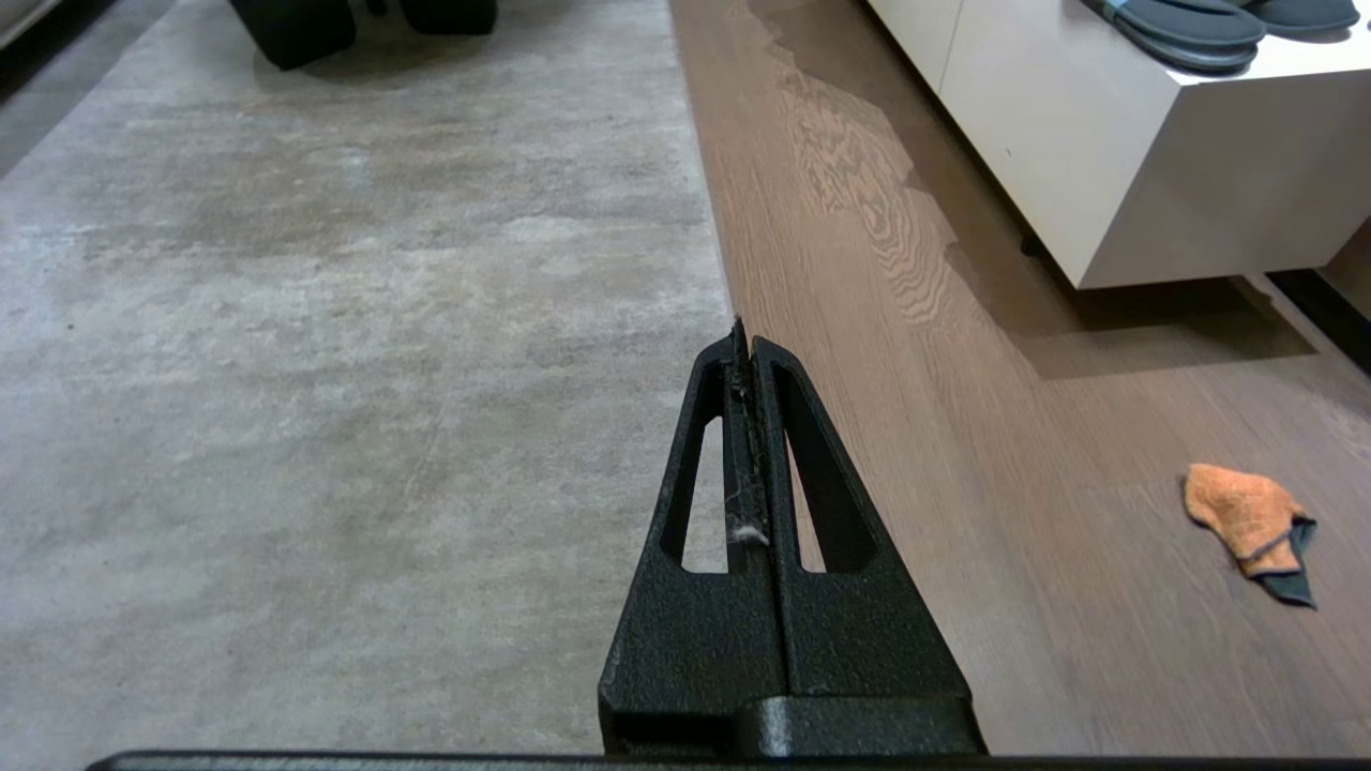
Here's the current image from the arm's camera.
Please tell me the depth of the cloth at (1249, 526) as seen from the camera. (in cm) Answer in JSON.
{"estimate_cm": 79}

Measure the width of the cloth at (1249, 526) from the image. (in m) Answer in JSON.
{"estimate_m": 0.10}

